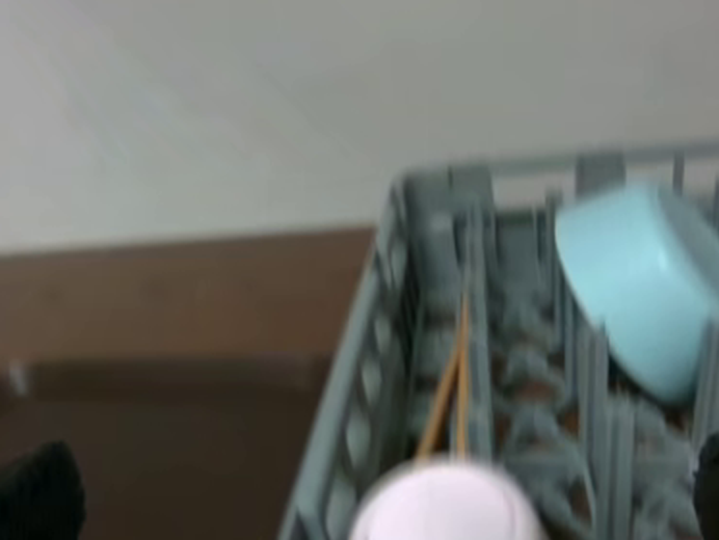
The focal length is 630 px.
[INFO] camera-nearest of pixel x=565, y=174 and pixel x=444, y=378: pixel x=444, y=378
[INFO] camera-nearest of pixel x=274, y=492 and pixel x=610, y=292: pixel x=610, y=292
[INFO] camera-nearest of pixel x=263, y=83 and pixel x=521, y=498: pixel x=521, y=498
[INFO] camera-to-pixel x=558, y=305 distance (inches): 16.0
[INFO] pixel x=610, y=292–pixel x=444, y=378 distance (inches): 4.3
